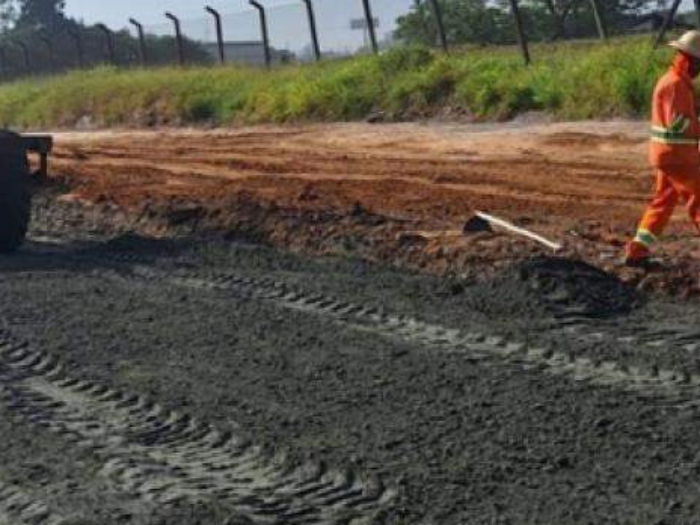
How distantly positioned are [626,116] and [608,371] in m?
12.9

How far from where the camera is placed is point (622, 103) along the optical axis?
64.6 ft

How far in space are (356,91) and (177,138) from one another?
13.3ft

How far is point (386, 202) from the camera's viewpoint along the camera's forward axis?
47.7 ft

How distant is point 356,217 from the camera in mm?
12977

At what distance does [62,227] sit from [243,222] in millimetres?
2776

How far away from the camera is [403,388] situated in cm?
695

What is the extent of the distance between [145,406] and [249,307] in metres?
2.43

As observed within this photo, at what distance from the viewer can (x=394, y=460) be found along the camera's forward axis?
5.85m

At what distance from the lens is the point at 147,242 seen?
13.1 m

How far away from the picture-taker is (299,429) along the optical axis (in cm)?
639

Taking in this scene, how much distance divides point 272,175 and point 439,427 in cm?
1244

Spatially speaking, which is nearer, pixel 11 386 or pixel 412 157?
pixel 11 386

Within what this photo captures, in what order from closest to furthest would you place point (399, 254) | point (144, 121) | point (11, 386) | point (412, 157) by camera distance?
point (11, 386)
point (399, 254)
point (412, 157)
point (144, 121)

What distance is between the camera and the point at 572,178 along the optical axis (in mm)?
15175

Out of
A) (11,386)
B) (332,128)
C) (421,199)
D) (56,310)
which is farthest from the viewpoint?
(332,128)

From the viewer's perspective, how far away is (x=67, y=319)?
30.4 feet

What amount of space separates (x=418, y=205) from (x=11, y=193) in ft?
11.8

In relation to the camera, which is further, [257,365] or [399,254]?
[399,254]

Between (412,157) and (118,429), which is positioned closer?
(118,429)

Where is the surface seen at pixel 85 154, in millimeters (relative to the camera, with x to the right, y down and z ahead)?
(-4387, -1794, 25556)

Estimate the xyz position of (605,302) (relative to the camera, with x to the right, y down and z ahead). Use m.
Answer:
(1.45, 0.22, 8.76)

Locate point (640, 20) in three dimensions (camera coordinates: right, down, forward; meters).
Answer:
(6.55, -5.45, 34.25)
